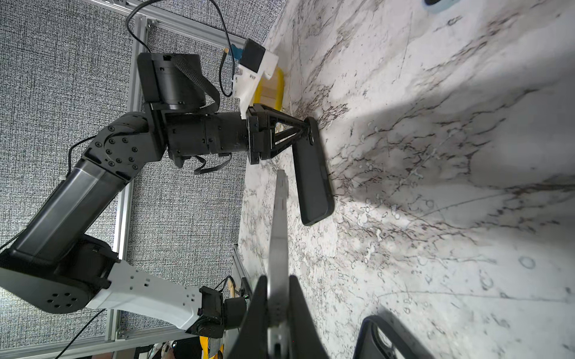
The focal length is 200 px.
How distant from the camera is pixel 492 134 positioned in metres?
0.122

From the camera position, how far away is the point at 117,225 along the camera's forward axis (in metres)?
0.659

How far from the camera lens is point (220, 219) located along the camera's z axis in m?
0.805

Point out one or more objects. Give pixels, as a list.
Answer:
- phone (278,236)

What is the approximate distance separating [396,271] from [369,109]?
14.9 centimetres

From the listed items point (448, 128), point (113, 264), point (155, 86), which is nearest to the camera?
point (448, 128)

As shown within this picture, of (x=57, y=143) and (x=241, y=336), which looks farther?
(x=57, y=143)

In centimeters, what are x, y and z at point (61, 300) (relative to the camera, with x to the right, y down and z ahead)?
(-32.7, 18.1, 30.2)

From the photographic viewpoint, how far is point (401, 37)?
0.187m

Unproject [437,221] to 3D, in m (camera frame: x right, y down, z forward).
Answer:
(0.114, 0.033, 0.144)

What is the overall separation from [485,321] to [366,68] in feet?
0.725

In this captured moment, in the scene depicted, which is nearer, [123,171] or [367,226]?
[367,226]

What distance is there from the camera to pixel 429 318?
0.144 meters

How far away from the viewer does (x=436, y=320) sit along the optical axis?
5.49 inches

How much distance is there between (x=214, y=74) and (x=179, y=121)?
0.593 metres

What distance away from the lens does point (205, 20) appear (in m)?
0.685

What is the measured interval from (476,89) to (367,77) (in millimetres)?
107

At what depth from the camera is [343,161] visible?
24.7cm
